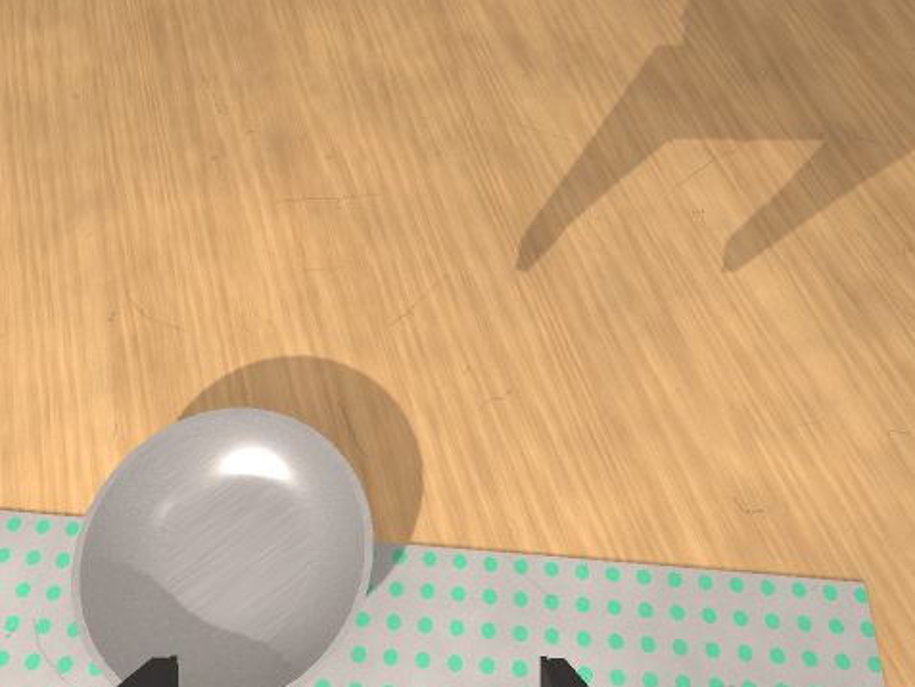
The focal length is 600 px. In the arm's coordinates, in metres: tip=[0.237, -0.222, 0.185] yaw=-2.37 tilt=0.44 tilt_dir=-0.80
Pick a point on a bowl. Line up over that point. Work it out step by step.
Bowl: pixel (225, 561)
Going straight down, the gripper lands at: (384, 648)
Error right in the image ≈ -0.063 m
Error up in the image ≈ 0.031 m
Image right, in the arm's axes = (cos(yaw), sin(yaw)) = (cos(-2.37), sin(-2.37)) = (-0.717, -0.697)
Image up, in the arm's axes = (-sin(yaw), cos(yaw)) = (0.697, -0.717)
Move = error right · image right + error up · image up = -0.063 · (-0.717, -0.697) + 0.031 · (0.697, -0.717) = (0.067, 0.022) m
Target = tip + move = (0.237, -0.222) + (0.067, 0.022) = (0.304, -0.200) m
Distance to move = √(0.067² + 0.022²) = 0.071 m
Lined up before the move (within 0.02 m)? 0.071 ≥ 0.02, so no
